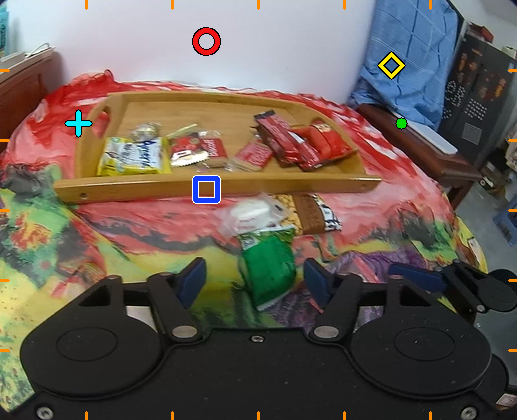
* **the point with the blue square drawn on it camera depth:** 0.219m
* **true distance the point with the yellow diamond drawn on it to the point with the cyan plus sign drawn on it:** 0.877m
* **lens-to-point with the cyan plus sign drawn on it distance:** 0.285m
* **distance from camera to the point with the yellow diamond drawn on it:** 0.624m
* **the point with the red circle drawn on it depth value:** 0.529m
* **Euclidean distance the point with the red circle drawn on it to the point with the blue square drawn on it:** 0.531m
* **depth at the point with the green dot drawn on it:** 0.650m
